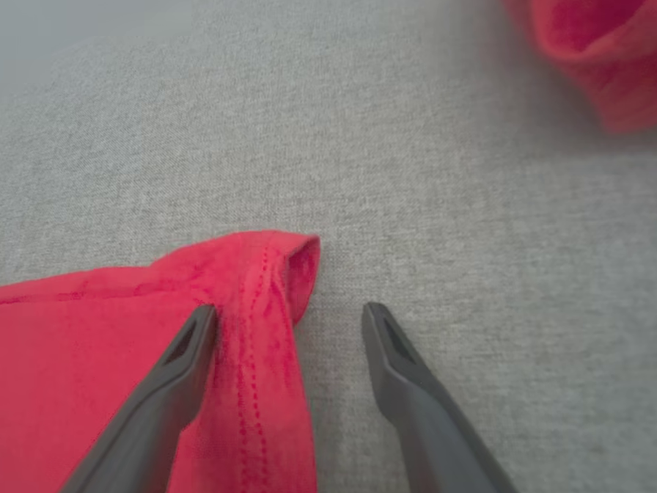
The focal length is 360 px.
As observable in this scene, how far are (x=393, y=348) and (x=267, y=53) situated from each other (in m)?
0.14

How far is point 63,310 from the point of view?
4.73 inches

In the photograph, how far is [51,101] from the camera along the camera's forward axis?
7.79 inches

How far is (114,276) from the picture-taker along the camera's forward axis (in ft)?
0.40

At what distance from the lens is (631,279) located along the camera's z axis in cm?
9.0

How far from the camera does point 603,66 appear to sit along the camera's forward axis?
0.272 ft

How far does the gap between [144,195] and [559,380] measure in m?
0.14

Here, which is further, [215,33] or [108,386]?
[215,33]

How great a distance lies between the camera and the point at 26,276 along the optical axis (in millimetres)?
133

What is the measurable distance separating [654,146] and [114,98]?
0.697 feet

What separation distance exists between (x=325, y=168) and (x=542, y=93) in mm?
66

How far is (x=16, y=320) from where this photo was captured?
0.402 feet

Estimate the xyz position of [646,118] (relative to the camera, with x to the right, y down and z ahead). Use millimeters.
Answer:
(76, -31, 96)

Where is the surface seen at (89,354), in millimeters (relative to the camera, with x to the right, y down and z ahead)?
(-81, 36, 110)

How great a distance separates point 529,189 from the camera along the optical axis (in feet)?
0.34

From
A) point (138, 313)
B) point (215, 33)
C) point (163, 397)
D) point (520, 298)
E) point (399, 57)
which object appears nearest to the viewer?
point (163, 397)

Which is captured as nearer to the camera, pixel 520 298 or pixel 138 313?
pixel 520 298

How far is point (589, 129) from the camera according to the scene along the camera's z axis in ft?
0.35

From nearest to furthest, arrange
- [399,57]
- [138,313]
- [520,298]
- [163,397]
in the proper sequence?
[163,397] < [520,298] < [138,313] < [399,57]

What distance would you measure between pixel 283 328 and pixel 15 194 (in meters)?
0.16

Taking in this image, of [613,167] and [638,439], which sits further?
[613,167]

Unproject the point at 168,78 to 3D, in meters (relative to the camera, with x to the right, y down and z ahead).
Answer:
(-0.078, -0.082, 0.174)

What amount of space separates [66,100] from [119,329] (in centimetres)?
15.7
